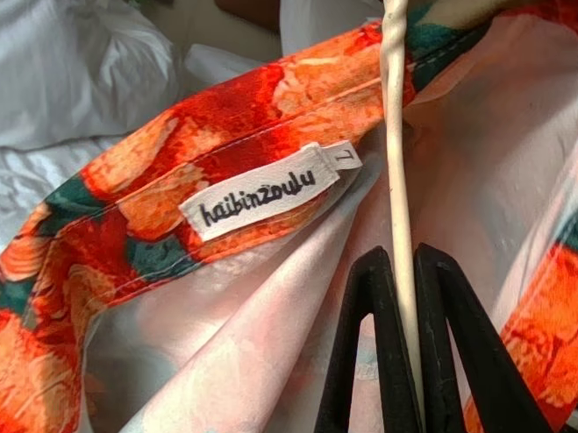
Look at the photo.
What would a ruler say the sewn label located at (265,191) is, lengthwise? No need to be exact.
~2 inches

